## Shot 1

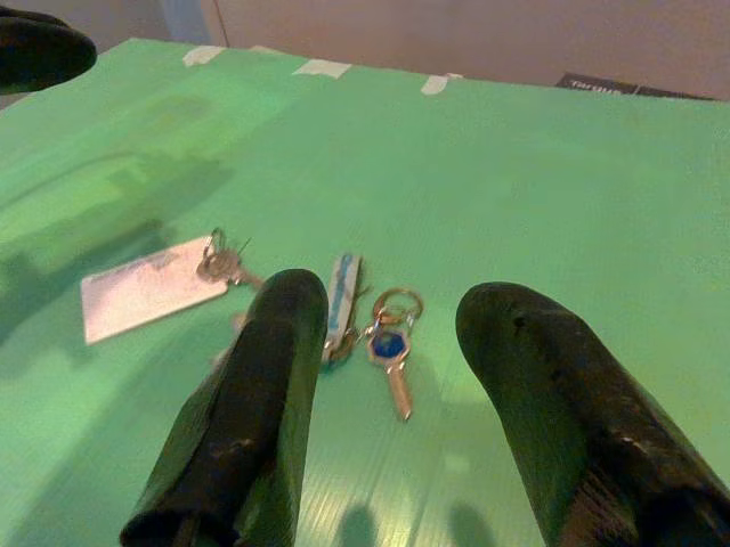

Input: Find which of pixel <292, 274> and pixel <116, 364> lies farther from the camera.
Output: Pixel <116, 364>.
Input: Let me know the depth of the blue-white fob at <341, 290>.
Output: About 22.7 centimetres.
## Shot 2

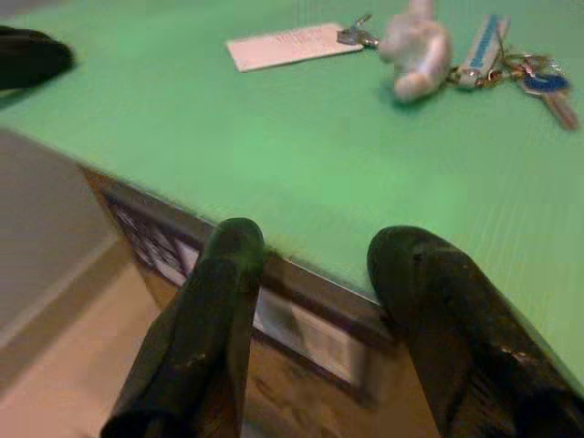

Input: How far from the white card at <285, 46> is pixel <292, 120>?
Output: About 8.8 centimetres.
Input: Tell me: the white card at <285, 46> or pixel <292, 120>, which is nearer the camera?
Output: Pixel <292, 120>.
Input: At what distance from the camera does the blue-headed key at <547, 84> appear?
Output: About 16.6 centimetres.
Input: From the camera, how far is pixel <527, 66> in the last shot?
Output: About 18.0 centimetres.
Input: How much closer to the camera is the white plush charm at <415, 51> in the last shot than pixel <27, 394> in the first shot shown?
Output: 3.8 centimetres.
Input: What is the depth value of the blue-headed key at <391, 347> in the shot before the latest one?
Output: About 20.4 centimetres.
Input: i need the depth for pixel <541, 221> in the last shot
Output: About 11.7 centimetres.
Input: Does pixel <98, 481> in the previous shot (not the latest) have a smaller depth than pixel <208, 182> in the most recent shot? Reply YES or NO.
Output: NO.
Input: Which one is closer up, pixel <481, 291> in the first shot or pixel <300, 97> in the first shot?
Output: Pixel <481, 291> in the first shot.
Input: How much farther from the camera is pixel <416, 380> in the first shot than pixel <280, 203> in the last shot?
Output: 6.3 centimetres.
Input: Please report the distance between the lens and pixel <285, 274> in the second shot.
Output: About 11.6 centimetres.
